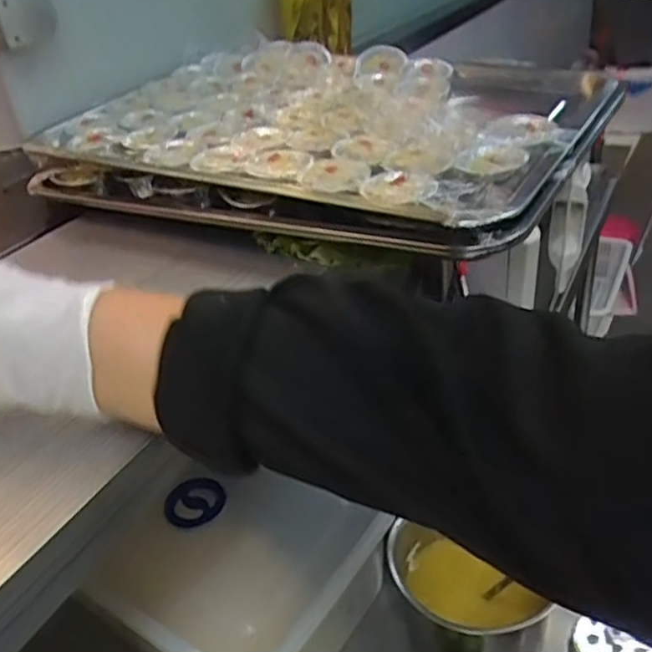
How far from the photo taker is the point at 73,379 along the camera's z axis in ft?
1.081

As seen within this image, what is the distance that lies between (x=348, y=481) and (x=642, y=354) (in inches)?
5.34

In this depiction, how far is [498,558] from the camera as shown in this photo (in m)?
0.277

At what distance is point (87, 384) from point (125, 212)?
29.2cm

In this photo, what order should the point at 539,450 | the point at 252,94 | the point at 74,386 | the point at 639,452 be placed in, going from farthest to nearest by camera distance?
the point at 252,94
the point at 74,386
the point at 539,450
the point at 639,452

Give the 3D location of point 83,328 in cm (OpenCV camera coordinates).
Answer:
(-11.6, 0.1, 32.1)

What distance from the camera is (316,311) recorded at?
307 millimetres

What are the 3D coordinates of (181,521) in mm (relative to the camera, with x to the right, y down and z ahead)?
(-122, 165, 568)

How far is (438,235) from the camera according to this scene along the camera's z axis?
0.430m

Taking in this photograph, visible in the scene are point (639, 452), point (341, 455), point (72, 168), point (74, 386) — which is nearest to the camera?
point (639, 452)

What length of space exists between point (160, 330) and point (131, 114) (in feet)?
1.458

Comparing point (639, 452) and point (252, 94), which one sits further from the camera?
point (252, 94)

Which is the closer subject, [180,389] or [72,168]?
[180,389]

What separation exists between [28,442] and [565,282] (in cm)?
93.5

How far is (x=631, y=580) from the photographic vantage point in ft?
0.762

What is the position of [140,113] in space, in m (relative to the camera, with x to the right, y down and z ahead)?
(-0.189, -0.217, 0.682)

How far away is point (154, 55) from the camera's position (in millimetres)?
894

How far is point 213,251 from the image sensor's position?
0.548m

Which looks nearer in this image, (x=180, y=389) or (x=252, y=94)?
(x=180, y=389)

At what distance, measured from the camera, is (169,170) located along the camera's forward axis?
1.805ft

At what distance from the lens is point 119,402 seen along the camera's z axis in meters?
0.332

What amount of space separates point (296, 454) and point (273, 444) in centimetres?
1.1

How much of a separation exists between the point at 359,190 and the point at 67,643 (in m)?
0.455
